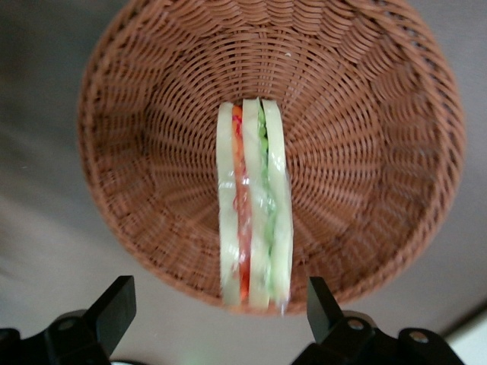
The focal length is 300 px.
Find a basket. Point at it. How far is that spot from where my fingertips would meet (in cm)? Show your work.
Where the fingertips would meet: pixel (223, 281), depth: about 16.3 cm
Basket: pixel (365, 144), depth: about 24.4 cm
Forward = object depth - fingertip depth = 24.4 - 16.3 = 8.1 cm
Right of the fingertips: about 11.2 cm
Down from the fingertips: about -8.7 cm
Straight-line distance = sqrt(forward^2 + right^2 + down^2) = sqrt(8.1^2 + 11.2^2 + (-8.7)^2) = 16.3 cm
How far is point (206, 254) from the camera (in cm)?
31.1
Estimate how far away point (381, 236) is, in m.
0.253
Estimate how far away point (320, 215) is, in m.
0.277
